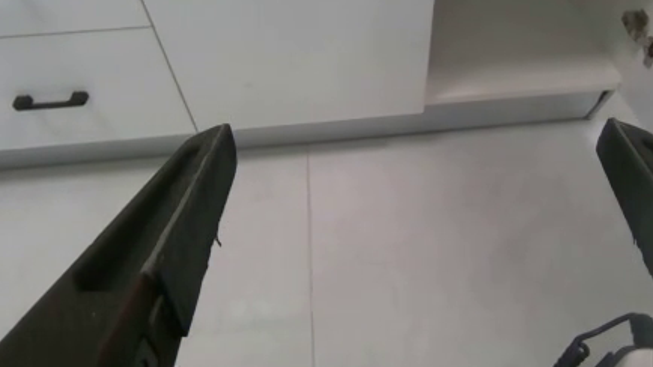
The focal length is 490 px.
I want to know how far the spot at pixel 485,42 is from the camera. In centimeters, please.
92.8 centimeters
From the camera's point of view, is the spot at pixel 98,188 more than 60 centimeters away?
Yes
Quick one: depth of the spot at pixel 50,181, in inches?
38.3 inches
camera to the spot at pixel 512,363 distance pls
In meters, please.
0.701 meters
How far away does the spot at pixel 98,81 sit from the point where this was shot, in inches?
30.3 inches
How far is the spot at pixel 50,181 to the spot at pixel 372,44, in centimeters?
65.5 centimeters
